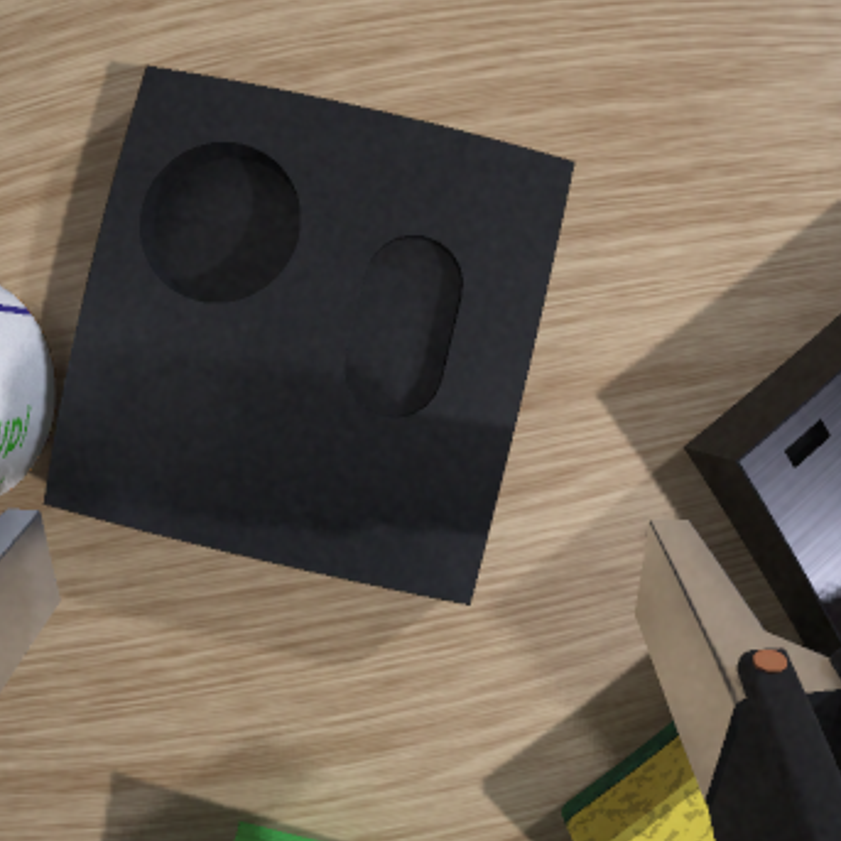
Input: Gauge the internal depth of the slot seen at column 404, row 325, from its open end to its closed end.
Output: About 5 millimeters
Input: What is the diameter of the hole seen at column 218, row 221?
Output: About 33 millimeters
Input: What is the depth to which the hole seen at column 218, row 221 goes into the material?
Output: About 14 millimeters
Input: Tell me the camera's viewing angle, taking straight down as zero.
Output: About 6 degrees
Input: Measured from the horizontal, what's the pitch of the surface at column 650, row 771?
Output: About 88 degrees
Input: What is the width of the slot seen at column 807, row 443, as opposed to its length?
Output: About 5 millimeters
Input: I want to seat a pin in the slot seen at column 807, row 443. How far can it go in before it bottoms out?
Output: About 5 millimeters
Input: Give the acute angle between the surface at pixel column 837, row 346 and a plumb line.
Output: About 0 degrees
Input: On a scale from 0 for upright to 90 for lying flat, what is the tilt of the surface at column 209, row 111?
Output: About 90 degrees
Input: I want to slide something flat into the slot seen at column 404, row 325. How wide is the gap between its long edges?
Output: About 20 millimeters
